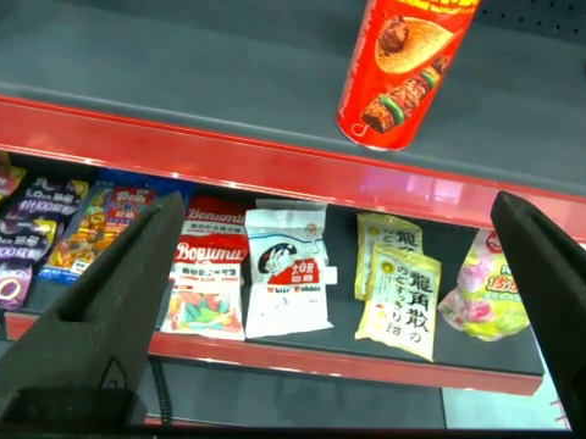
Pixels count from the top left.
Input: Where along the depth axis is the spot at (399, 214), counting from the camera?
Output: 13.0 in
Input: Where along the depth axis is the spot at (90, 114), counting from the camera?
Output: 11.6 in
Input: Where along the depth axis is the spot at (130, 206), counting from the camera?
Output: 28.3 in
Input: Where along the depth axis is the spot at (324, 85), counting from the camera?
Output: 14.3 in
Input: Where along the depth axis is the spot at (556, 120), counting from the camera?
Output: 15.2 in
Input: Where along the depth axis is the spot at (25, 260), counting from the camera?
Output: 25.7 in
